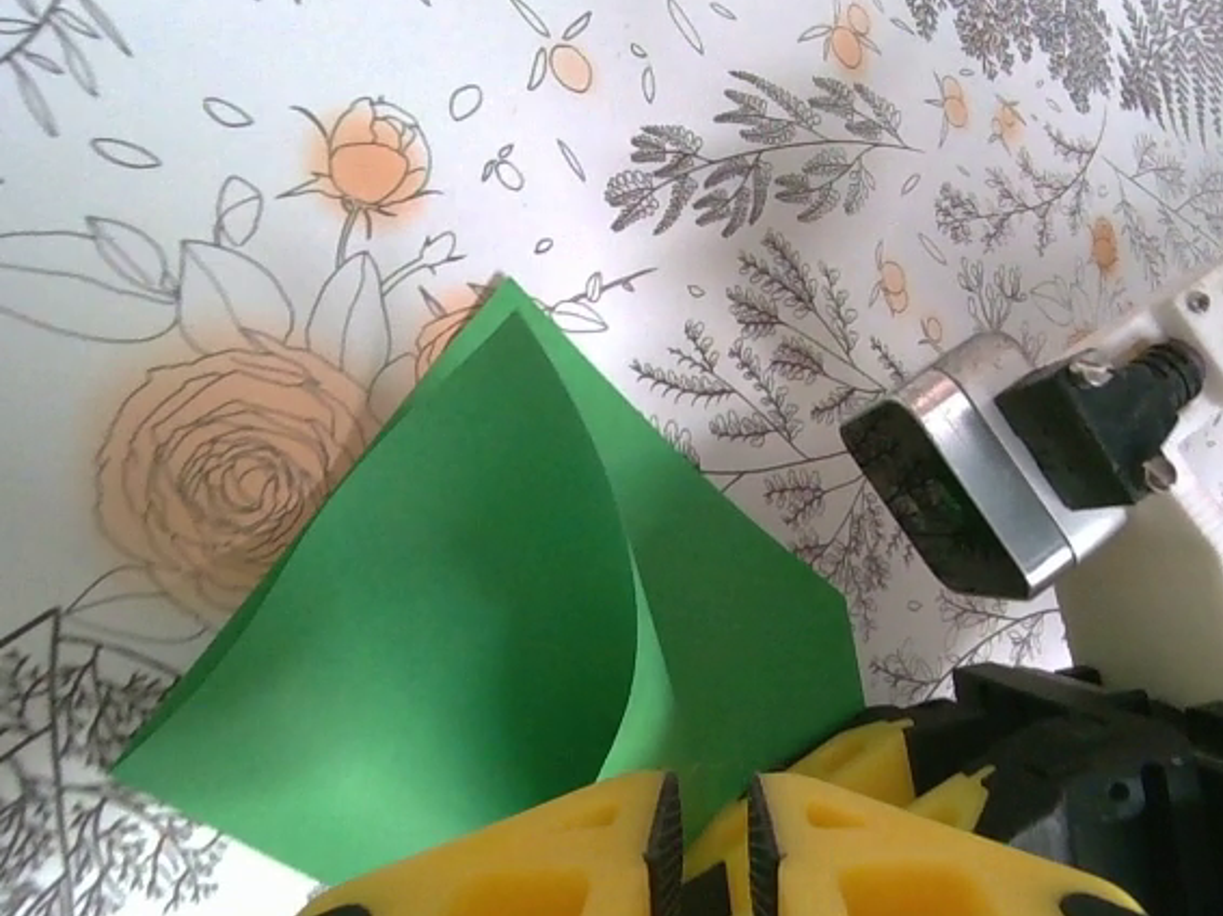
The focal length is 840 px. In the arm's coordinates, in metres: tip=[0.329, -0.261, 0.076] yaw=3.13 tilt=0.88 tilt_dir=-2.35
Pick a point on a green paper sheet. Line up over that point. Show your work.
Green paper sheet: pixel (448, 599)
Where the gripper would land: (511, 757)
Error right in the picture ≈ -0.011 m
Error up in the picture ≈ 0.025 m
Picture right, in the arm's axes = (cos(yaw), sin(yaw)) = (cos(3.13), sin(3.13)) = (-1.000, 0.012)
Picture up, in the arm's axes = (-sin(yaw), cos(yaw)) = (-0.012, -1.000)
Move = error right * picture right + error up * picture up = -0.011 * (-1.000, 0.012) + 0.025 * (-0.012, -1.000) = (0.011, -0.025) m
Goal = tip + move = (0.329, -0.261) + (0.011, -0.025) = (0.340, -0.286) m
Length of the move = sqrt(0.011^2 + (-0.025)^2) = 0.027 m
Lined up already (within 0.02 m)? 0.027 >= 0.02, so no
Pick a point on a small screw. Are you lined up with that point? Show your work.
Small screw: pixel (1087, 366)
Where the gripper would land: (511, 757)
Error right in the picture ≈ 0.060 m
Error up in the picture ≈ 0.058 m
Picture right, in the arm's axes = (cos(yaw), sin(yaw)) = (cos(3.13), sin(3.13)) = (-1.000, 0.012)
Picture up, in the arm's axes = (-sin(yaw), cos(yaw)) = (-0.012, -1.000)
Move = error right * picture right + error up * picture up = 0.060 * (-1.000, 0.012) + 0.058 * (-0.012, -1.000) = (-0.061, -0.057) m
Goal = tip + move = (0.329, -0.261) + (-0.061, -0.057) = (0.268, -0.318) m
Length of the move = sqrt((-0.061)^2 + (-0.057)^2) = 0.083 m
Lined up (within 0.02 m)? 0.083 >= 0.02, so no
